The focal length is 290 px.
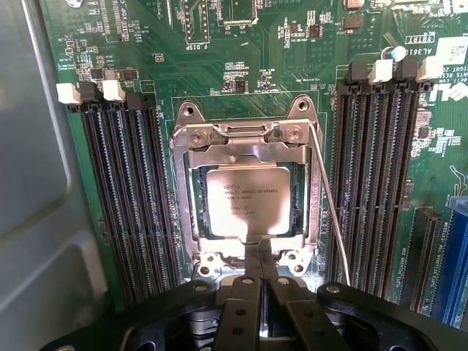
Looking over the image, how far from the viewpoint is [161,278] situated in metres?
0.175

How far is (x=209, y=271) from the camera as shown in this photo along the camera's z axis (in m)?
0.172

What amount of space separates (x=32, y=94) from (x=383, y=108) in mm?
159

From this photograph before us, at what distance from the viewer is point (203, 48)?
0.132m

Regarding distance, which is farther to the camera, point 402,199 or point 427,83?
point 402,199

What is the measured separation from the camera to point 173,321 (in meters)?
0.091

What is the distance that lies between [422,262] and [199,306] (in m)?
0.134

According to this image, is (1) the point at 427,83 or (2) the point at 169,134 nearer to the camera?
(1) the point at 427,83

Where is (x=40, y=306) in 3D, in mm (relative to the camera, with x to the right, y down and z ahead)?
(-88, 58, 129)

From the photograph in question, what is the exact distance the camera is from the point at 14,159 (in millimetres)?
115

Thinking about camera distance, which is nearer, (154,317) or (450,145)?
(154,317)

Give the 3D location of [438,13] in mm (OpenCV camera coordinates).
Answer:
(89, -72, 123)

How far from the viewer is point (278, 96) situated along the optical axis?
138 mm

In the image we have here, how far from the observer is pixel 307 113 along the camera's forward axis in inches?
5.46

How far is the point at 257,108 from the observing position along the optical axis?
14.0 centimetres

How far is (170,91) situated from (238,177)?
0.054m

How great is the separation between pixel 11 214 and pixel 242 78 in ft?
0.371
